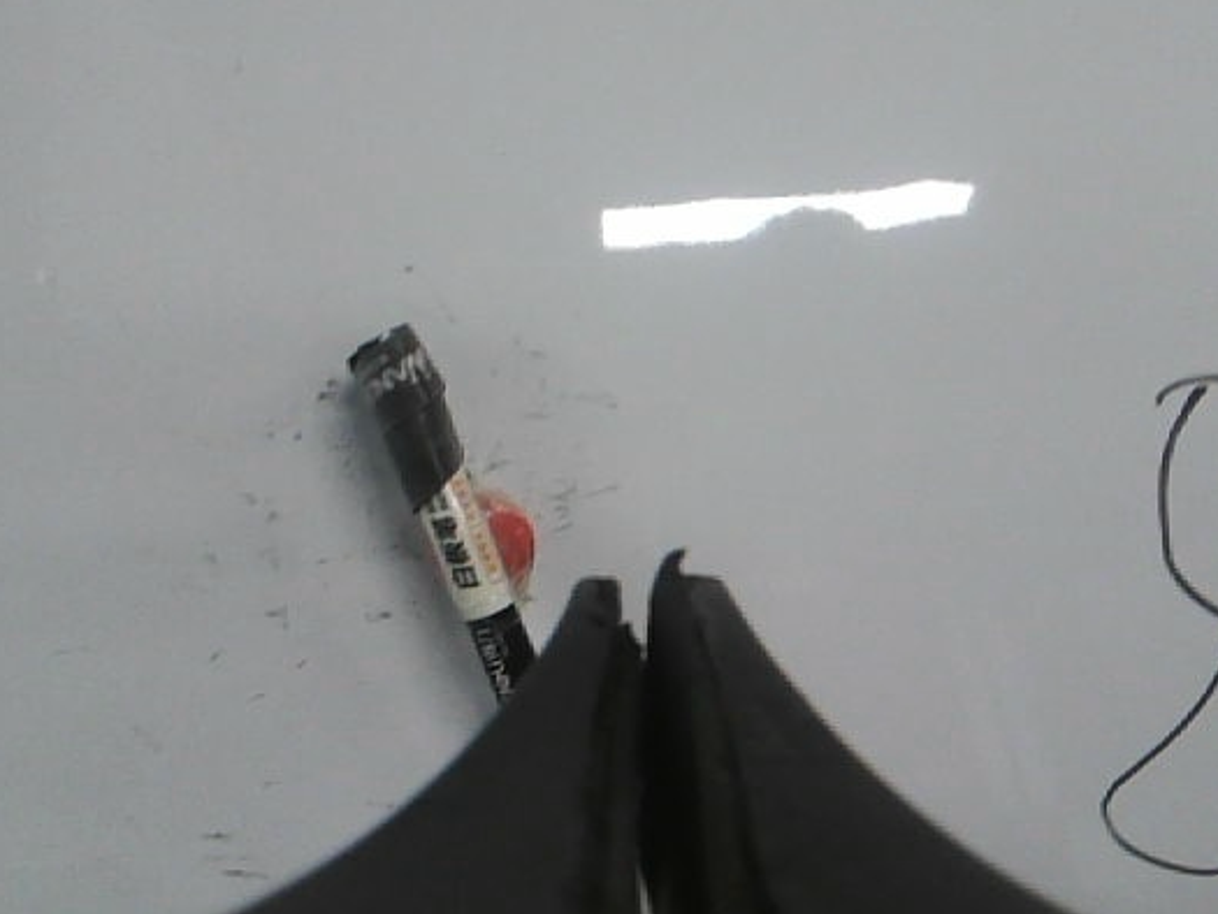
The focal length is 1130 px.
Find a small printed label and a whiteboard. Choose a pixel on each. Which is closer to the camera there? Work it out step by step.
Small printed label: at (455, 523), depth ≈ 30.4 cm
Whiteboard: at (1028, 163), depth ≈ 33.5 cm
Depths: 30.4 < 33.5
Answer: small printed label
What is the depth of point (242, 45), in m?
0.31
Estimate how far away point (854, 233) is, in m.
0.33
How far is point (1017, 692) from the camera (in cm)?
35.2
